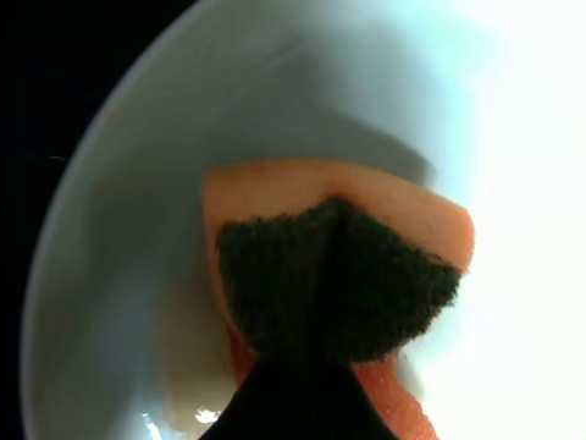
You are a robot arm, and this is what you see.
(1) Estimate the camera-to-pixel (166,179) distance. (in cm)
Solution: Maybe 9.9 centimetres.
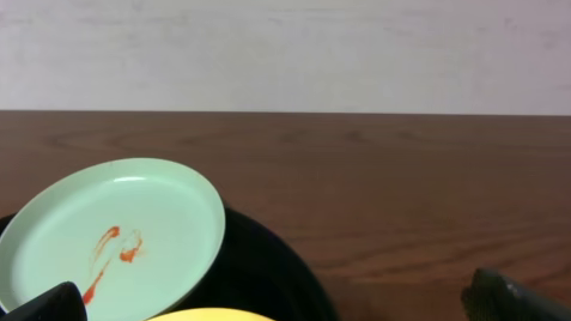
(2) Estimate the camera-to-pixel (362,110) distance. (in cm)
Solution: Maybe 61.3 centimetres.
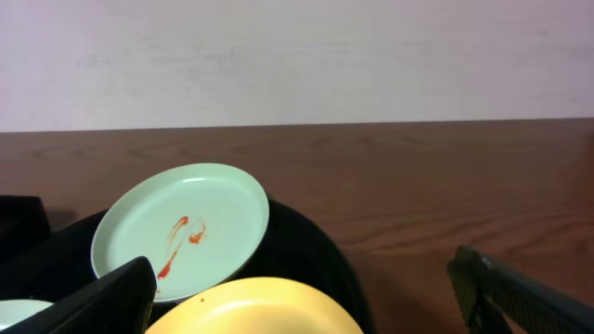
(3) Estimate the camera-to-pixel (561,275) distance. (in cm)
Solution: Maybe 28.2 centimetres.
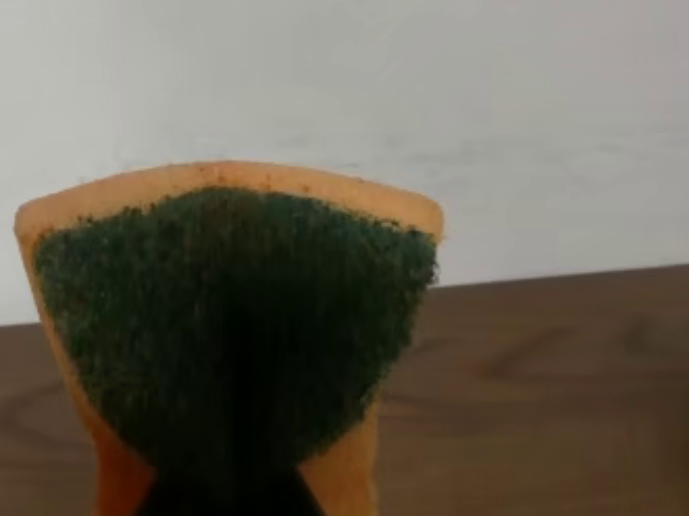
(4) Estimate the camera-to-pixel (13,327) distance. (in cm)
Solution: Maybe 54.1 centimetres.
